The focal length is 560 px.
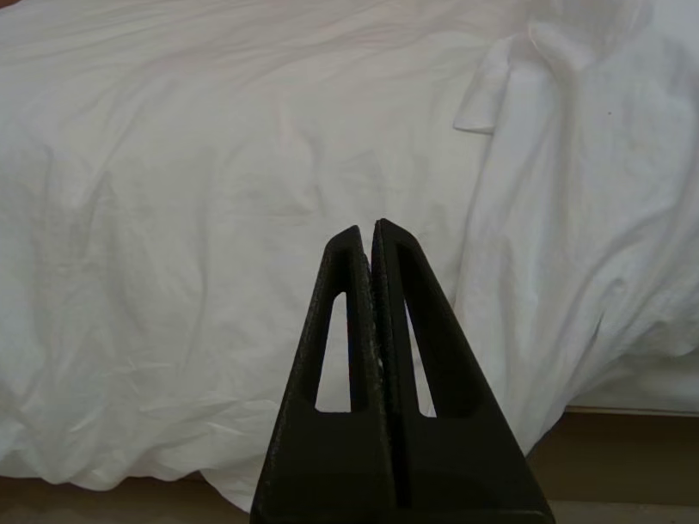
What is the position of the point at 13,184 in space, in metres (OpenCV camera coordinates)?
(-0.304, -0.071, 0.486)

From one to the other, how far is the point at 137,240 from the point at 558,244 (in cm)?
34.4

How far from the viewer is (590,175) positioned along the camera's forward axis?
426 mm

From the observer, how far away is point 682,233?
1.324 ft

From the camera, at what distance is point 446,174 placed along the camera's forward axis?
0.475 m

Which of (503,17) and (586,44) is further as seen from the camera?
(503,17)

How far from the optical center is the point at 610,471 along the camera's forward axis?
0.758m

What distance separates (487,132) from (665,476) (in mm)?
564

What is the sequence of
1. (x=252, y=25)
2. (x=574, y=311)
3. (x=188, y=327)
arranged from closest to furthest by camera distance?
1. (x=574, y=311)
2. (x=188, y=327)
3. (x=252, y=25)

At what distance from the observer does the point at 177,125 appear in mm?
497

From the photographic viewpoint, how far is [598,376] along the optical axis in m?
0.460

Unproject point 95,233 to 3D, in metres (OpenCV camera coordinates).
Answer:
(-0.224, -0.026, 0.478)

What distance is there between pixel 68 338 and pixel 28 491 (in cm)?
46.8

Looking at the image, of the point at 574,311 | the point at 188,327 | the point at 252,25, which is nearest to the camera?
the point at 574,311

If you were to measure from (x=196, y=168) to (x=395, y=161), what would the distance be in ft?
0.568

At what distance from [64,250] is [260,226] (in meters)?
0.179

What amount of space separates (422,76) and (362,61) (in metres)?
0.066

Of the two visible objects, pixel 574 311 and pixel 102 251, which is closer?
pixel 574 311

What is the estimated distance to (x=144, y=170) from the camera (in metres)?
0.480

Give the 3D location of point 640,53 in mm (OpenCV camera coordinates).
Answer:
(222, -160, 437)

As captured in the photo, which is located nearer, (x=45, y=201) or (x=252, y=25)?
(x=45, y=201)

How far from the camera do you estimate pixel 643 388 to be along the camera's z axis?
21.85 inches

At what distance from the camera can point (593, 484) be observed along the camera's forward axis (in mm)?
775
